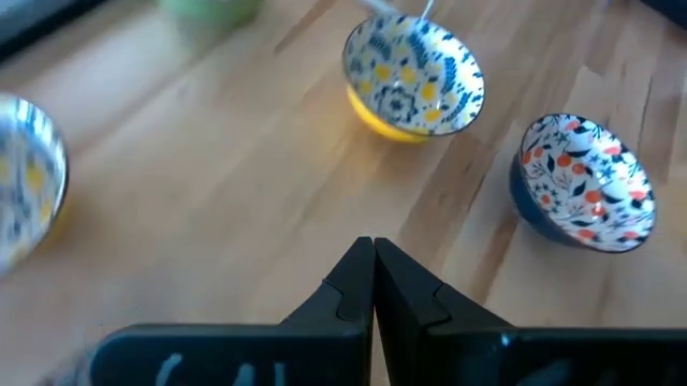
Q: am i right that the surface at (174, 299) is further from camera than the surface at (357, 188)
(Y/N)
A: N.
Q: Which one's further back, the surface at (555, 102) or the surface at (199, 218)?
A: The surface at (555, 102).
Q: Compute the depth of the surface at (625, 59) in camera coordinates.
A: 44.1cm.
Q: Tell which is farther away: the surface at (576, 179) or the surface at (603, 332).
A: The surface at (576, 179).
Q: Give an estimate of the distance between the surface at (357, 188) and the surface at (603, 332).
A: 25.2cm.
